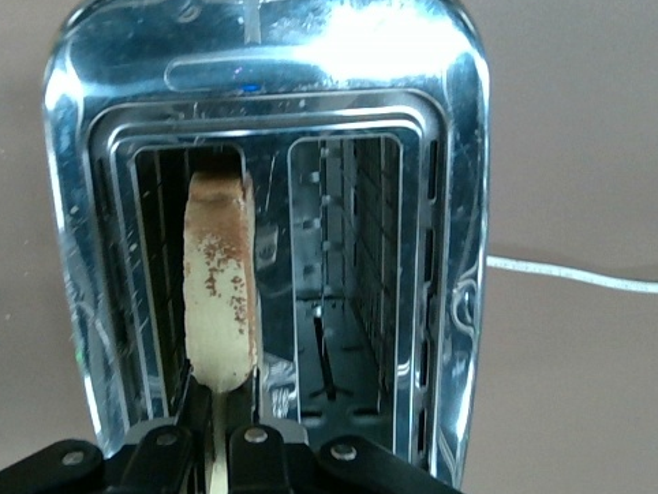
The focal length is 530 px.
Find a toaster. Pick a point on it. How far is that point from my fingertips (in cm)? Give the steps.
Where the fingertips would meet: pixel (223, 395), depth ~ 16.4 cm
Toaster: pixel (326, 74), depth ~ 16.2 cm
Ahead = object depth - fingertip depth = 16.2 - 16.4 = -0.2 cm
Right of the fingertips ~ 3.2 cm
Down from the fingertips ~ -9.9 cm
Total distance = sqrt(ahead**2 + right**2 + down**2) = sqrt((-0.2)**2 + 3.2**2 + (-9.9)**2) = 10.4 cm
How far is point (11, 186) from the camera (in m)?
0.364
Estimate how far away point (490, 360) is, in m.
0.399
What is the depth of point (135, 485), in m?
0.097
